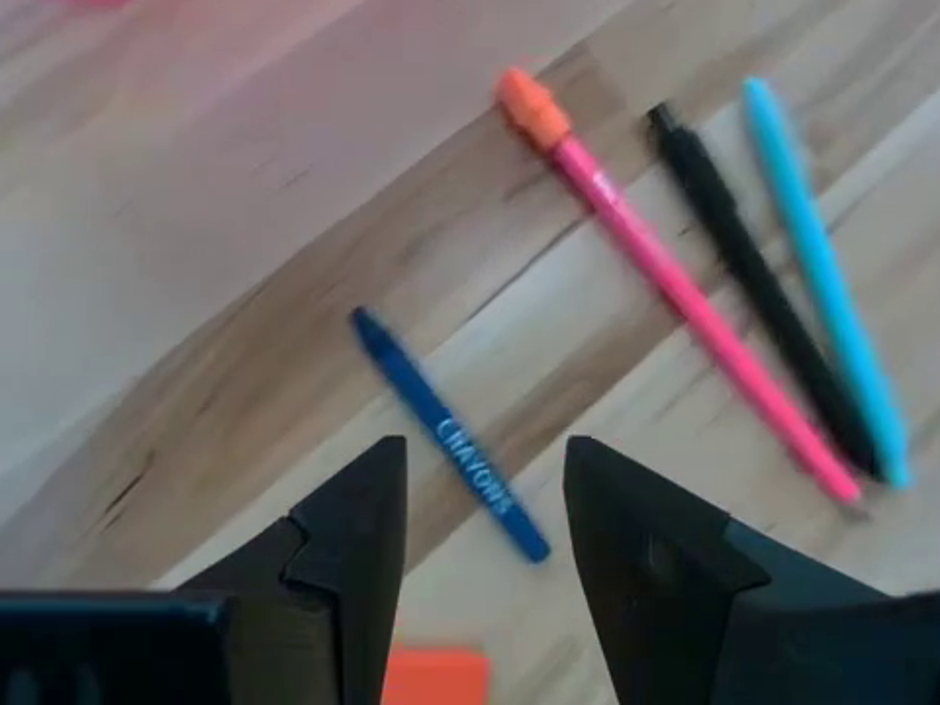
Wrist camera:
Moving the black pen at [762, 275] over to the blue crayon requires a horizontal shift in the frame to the left.
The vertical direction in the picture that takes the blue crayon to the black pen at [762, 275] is up.
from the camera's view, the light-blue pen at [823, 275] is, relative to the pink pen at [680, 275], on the right.
